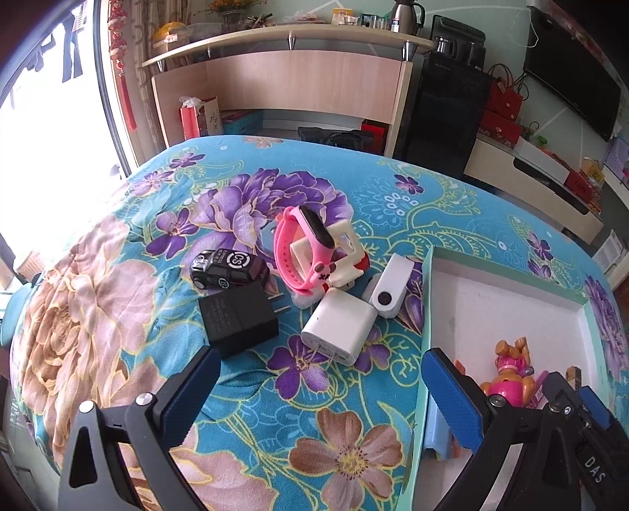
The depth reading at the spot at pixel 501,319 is 194 mm.
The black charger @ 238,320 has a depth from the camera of 156 mm.
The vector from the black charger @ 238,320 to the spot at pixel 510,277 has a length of 272 mm.
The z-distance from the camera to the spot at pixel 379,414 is 147 mm.
